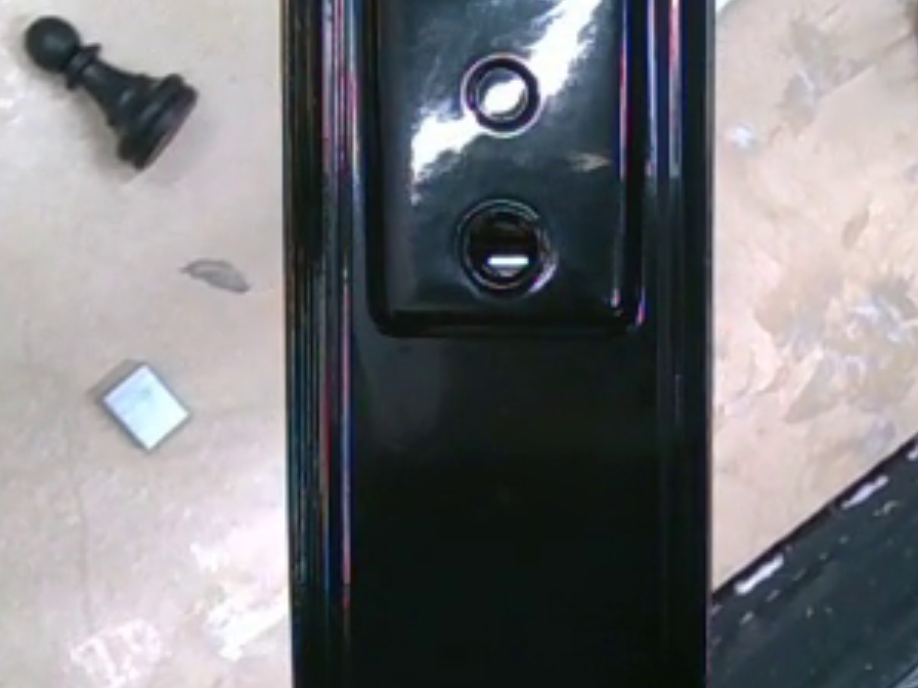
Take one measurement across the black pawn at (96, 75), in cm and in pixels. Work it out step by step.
Real size ≈ 3.4 cm
Edges: (35, 26), (174, 137)
Size in pixels = √((174 - 35)² + (137 - 26)²) = 178 px
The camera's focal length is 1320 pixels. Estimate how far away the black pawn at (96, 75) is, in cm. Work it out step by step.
Depth = focal length × real size / size in pixels = 1320 × 3.4 / 178 = 25.2 cm
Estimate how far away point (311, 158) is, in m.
0.103
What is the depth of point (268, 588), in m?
0.304
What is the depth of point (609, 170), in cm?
10.4
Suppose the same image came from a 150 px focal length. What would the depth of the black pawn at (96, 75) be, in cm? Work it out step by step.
Depth = focal length × real size / size in pixels = 150 × 3.4 / 178 = 2.9 cm
